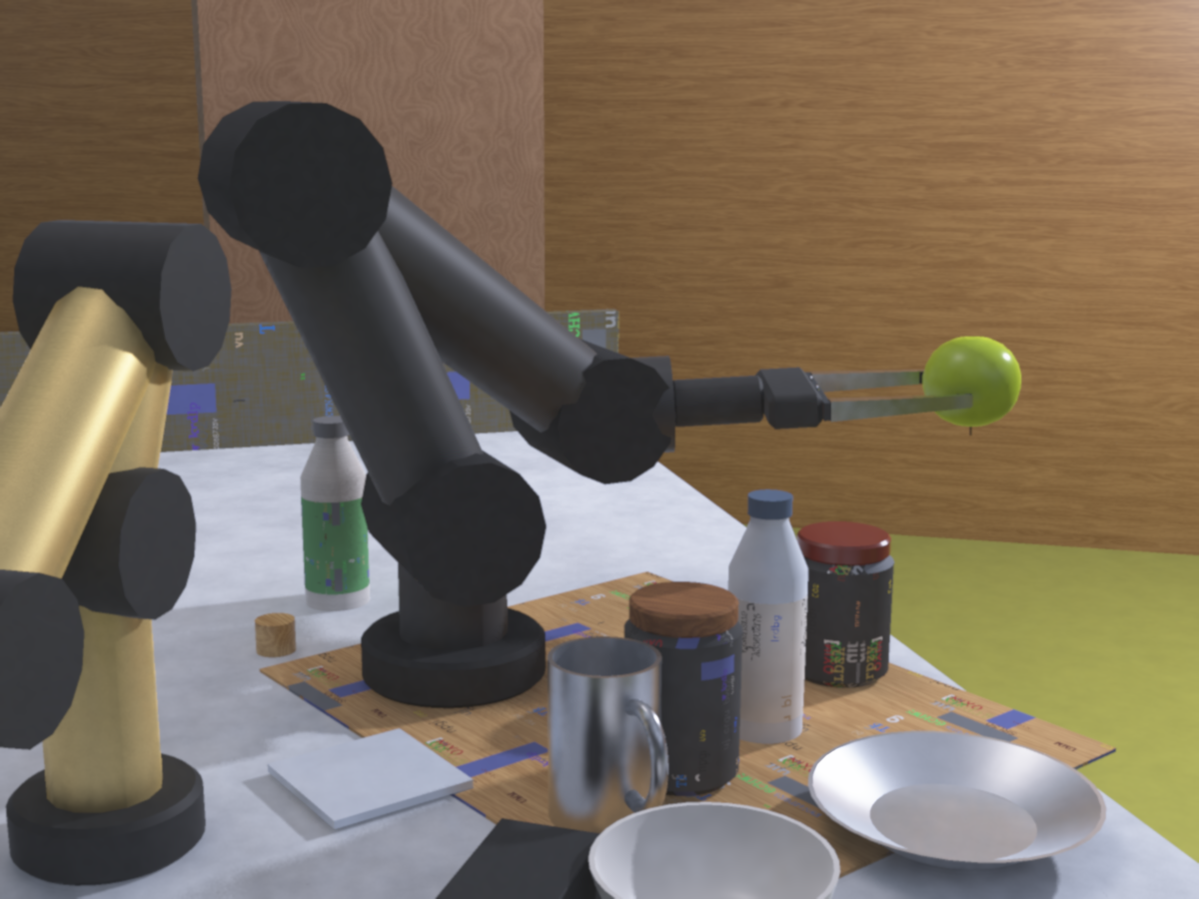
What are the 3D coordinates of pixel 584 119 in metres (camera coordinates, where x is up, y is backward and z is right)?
(0.809, -3.731, -0.038)

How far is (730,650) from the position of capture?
0.95 metres

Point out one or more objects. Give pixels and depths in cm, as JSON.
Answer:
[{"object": "cylinder", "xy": [275, 634], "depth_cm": 119.8}, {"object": "plate", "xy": [956, 798], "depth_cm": 95.4}]

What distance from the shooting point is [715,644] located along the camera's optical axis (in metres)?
0.94

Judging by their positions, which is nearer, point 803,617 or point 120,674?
point 120,674

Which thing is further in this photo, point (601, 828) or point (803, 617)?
point (803, 617)

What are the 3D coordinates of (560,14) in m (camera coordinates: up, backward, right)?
(1.054, -3.687, -0.096)

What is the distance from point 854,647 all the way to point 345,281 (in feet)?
1.49

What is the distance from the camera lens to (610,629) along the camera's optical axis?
1.26m

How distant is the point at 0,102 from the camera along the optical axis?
4084 millimetres

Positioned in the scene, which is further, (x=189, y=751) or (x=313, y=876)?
(x=189, y=751)

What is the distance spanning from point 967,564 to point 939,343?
21.13 inches

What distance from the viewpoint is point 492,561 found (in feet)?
3.58

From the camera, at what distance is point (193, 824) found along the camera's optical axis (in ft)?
2.93

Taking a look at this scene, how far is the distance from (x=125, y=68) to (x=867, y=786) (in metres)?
3.54

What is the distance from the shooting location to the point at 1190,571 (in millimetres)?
3505

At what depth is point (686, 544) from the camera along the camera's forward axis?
1502 millimetres

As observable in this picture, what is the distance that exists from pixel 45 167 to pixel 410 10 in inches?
89.38
